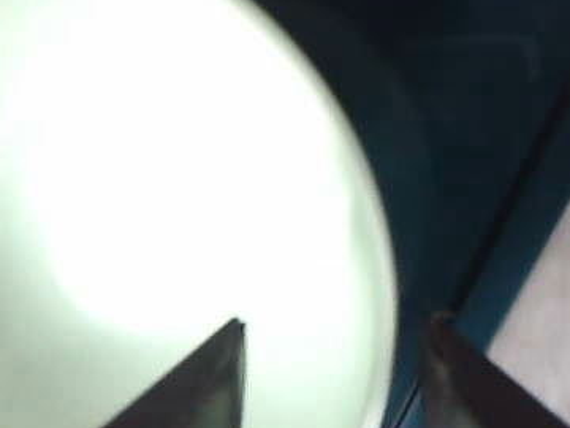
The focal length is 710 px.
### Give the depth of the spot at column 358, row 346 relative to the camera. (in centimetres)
~13.4cm

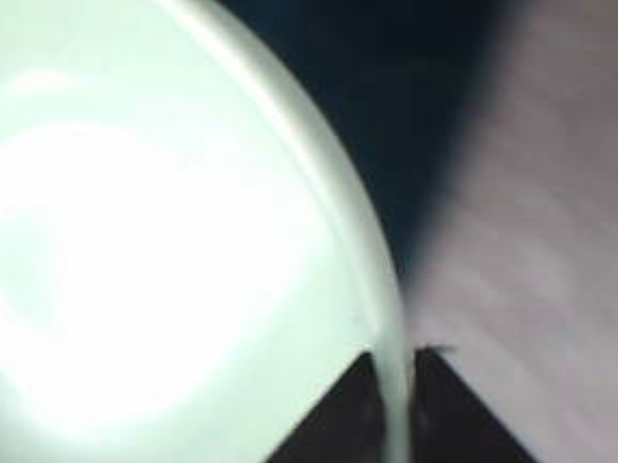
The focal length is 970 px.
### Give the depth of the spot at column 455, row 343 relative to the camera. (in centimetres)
~27.6cm

